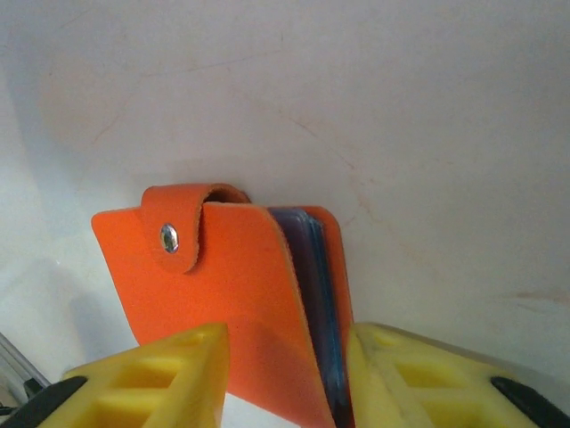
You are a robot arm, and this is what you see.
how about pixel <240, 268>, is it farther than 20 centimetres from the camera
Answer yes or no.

no

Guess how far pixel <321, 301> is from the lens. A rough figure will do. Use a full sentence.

From the lens, pixel <321, 301> is about 9 centimetres away.

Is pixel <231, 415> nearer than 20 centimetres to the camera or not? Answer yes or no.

yes

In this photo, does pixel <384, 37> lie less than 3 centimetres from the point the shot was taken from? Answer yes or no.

no

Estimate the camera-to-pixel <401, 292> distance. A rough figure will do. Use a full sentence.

The range from the camera to pixel <401, 292> is 9 centimetres.

